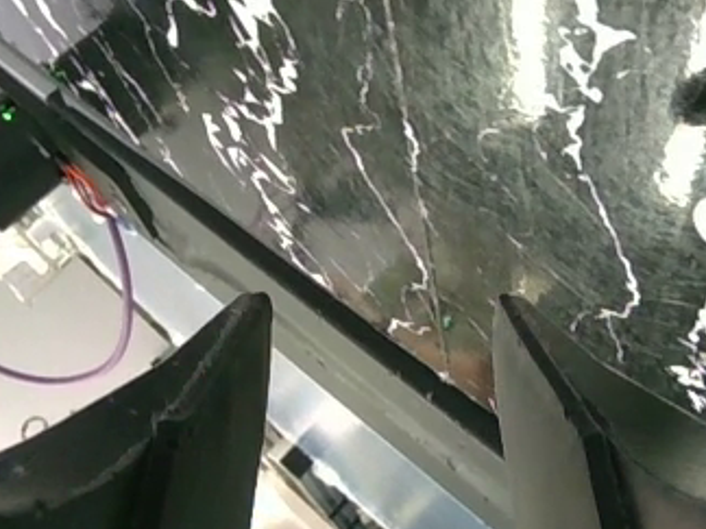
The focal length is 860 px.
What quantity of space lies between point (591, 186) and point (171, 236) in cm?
37.7

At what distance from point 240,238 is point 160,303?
1.491 feet

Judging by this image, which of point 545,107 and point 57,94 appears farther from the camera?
point 57,94

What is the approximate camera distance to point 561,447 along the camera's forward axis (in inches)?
3.74

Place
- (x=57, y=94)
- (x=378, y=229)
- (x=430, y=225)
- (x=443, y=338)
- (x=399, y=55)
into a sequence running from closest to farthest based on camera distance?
(x=399, y=55) < (x=430, y=225) < (x=378, y=229) < (x=443, y=338) < (x=57, y=94)

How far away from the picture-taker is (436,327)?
286 millimetres

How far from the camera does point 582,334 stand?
0.681 ft

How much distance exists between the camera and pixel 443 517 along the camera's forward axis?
0.553 m

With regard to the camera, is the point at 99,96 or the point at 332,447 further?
the point at 332,447

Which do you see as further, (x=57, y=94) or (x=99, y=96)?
(x=57, y=94)

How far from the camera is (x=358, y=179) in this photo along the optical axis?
0.781 ft

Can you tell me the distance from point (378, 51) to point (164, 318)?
0.794m

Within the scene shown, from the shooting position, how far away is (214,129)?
0.986 ft

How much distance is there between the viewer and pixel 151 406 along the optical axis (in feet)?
0.315

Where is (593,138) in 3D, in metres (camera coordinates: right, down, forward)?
(0.042, -0.022, 0.145)

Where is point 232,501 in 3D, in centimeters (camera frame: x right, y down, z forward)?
(-1.6, 3.1, 11.6)

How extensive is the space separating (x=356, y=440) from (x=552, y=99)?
0.456 meters

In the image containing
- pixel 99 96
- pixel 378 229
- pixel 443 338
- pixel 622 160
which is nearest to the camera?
pixel 622 160

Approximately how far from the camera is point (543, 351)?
112 mm

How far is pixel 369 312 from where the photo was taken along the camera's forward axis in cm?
33.3

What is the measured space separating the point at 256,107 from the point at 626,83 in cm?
14.7

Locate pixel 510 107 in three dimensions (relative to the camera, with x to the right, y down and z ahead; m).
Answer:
(0.029, -0.029, 0.156)

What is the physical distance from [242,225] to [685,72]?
0.281m
